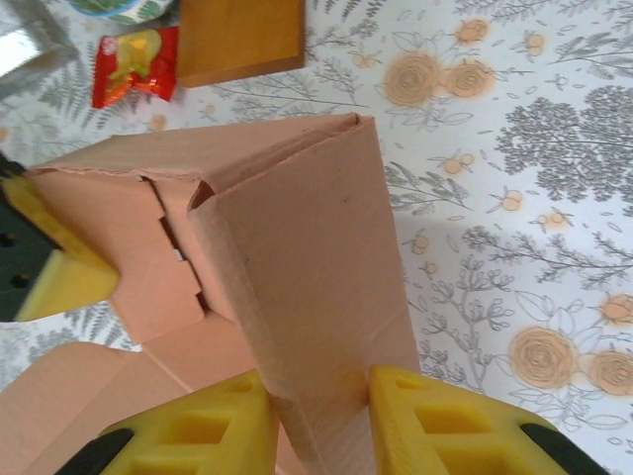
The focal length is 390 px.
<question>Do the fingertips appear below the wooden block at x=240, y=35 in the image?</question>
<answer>Yes.</answer>
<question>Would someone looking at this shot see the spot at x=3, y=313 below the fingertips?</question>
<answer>No.</answer>
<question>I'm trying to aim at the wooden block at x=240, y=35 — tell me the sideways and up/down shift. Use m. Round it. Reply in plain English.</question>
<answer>Shift 0.07 m to the left and 0.09 m up.</answer>
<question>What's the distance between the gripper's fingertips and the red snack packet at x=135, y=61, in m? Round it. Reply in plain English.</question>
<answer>Close to 0.37 m.</answer>
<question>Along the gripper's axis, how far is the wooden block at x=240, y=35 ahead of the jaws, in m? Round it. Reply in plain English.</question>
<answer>It's 0.31 m.</answer>
